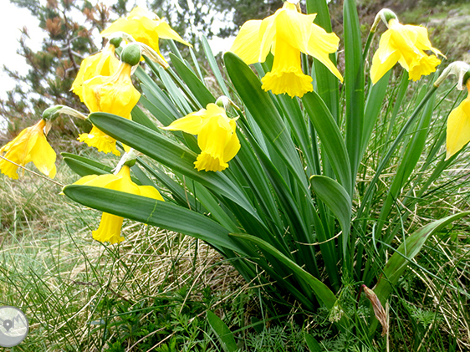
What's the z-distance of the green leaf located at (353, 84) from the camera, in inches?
Approximately 13.1 in.
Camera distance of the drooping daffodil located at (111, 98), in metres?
0.275 m, roughly.
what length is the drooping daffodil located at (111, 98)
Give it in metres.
It measures roughly 0.069 m.
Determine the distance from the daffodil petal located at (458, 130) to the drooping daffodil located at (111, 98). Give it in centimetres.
roughly 22.7 cm
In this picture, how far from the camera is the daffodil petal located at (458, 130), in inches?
11.6 in or so.
